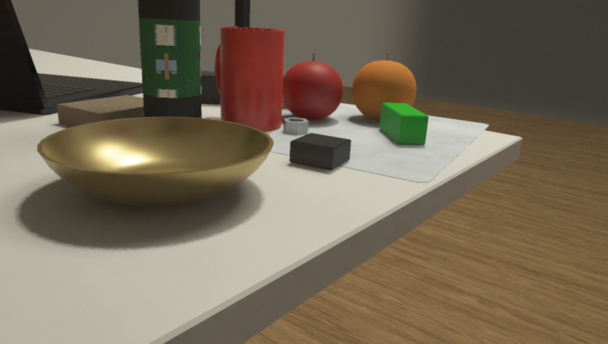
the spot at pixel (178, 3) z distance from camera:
18.0 inches.
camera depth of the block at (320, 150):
16.1 inches.
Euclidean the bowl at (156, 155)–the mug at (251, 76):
6.3 inches.
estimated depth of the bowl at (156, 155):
15.5 inches.
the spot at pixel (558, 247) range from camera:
71.4 inches.
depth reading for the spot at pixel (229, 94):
20.6 inches.
